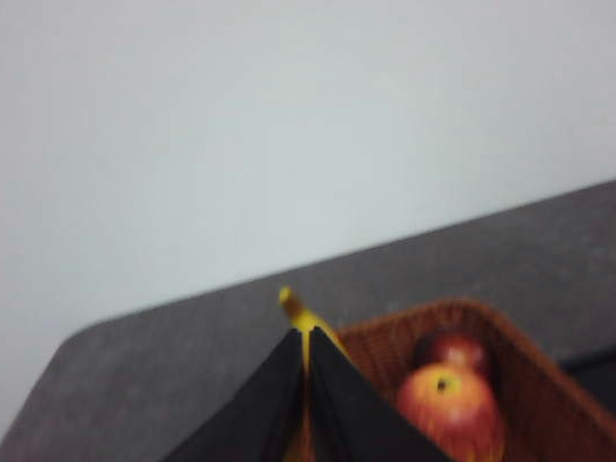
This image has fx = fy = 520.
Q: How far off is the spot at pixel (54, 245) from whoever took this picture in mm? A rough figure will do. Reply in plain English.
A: Its depth is about 706 millimeters.
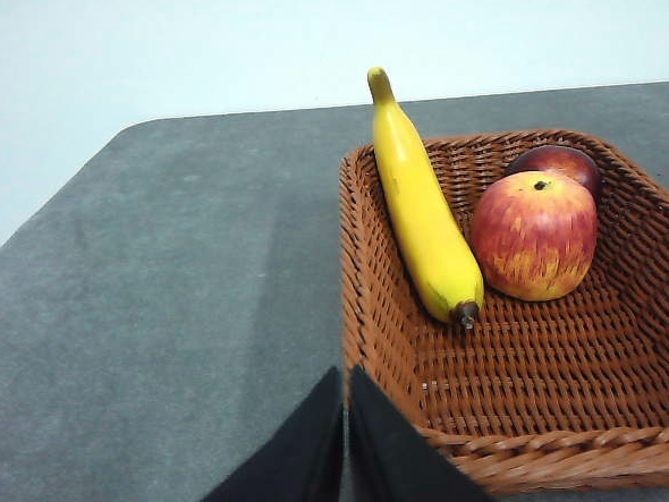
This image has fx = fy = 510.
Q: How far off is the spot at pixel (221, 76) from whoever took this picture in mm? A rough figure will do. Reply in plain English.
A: Its depth is about 675 millimeters.
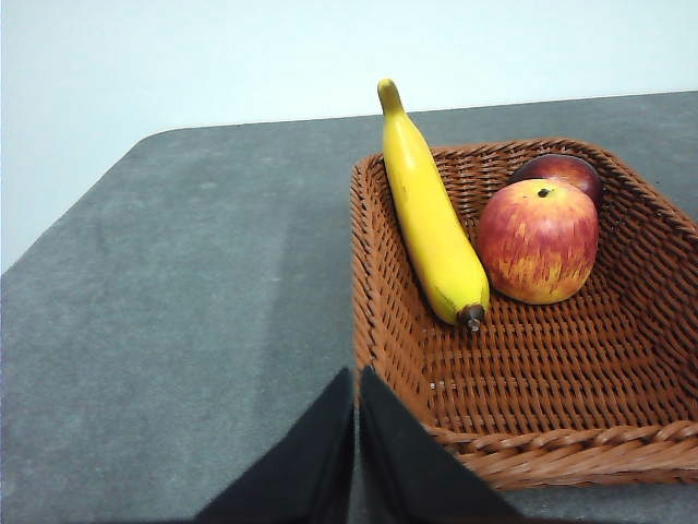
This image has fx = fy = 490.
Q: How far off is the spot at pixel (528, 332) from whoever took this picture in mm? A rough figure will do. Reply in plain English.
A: Its depth is about 291 millimeters.
